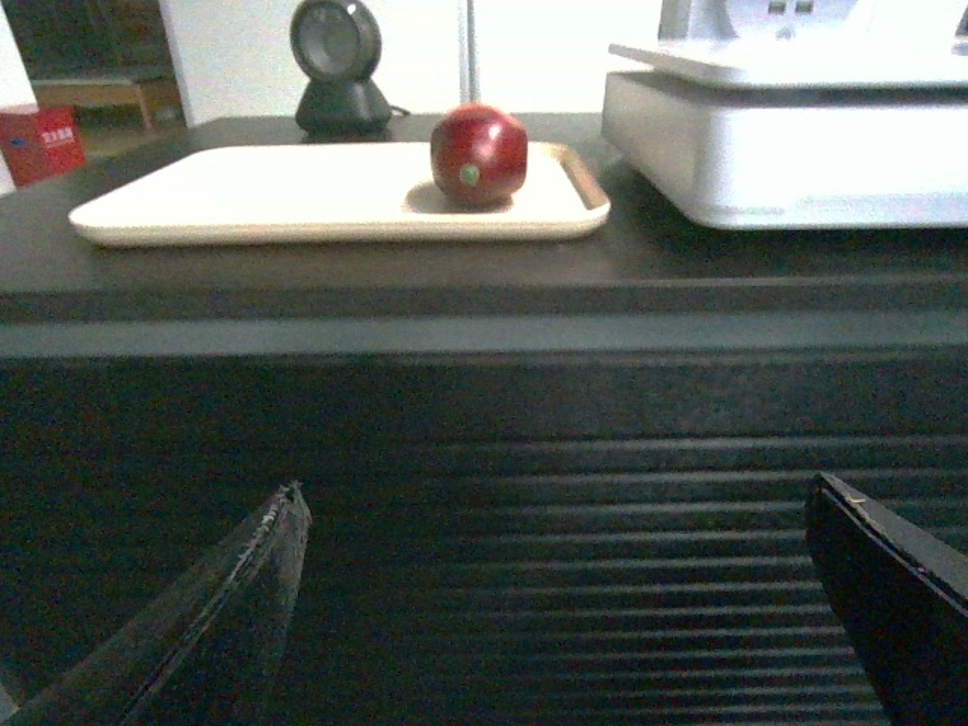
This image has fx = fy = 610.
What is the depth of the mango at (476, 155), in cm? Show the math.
True size ~ 5.8 cm
Edge pixels: (430, 155), (527, 155)
Size in the image = 527 - 430 = 97 px
Distance = focal length * true size / size in the image = 610 * 5.8 / 97 = 36.5 cm
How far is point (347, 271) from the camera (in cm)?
30.2
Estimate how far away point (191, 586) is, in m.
0.08
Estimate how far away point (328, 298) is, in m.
0.28
